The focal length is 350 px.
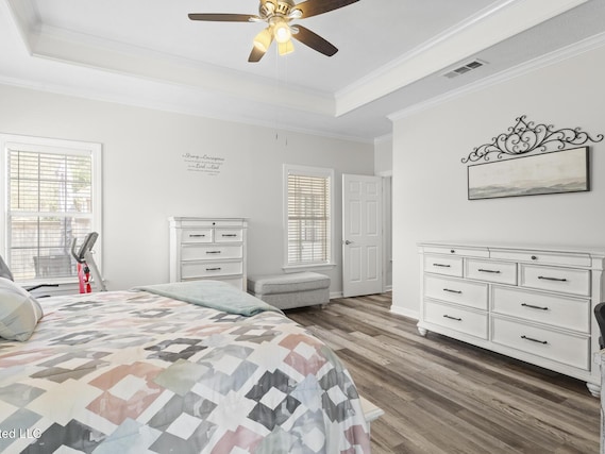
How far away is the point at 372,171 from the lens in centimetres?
619

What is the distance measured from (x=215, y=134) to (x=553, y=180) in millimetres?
3850

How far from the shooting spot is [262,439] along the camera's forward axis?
1.24 meters

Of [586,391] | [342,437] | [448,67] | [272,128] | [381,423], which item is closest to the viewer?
[342,437]

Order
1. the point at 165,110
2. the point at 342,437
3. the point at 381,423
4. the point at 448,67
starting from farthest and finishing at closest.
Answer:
the point at 165,110, the point at 448,67, the point at 381,423, the point at 342,437

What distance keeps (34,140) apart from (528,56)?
496cm

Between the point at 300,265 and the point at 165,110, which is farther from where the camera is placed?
the point at 300,265

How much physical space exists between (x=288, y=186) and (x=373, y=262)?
1987mm

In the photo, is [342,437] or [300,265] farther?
[300,265]

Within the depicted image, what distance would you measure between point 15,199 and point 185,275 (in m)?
1.94

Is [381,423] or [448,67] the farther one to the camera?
[448,67]

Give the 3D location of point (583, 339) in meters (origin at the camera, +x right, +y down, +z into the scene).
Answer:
(2.06, 0.83, 2.64)

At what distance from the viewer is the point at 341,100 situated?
468 centimetres

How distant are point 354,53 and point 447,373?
3132mm

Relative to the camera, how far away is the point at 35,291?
11.9 feet

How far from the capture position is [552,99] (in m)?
3.26

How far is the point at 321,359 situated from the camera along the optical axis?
1.46 m

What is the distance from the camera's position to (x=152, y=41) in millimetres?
3296

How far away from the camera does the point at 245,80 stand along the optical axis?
411 centimetres

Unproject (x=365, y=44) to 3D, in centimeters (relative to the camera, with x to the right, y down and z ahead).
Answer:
(61, -178, 341)

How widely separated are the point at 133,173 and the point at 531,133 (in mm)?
4299

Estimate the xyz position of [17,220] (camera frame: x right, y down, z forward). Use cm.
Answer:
(-303, -7, 356)

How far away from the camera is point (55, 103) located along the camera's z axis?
3.67m
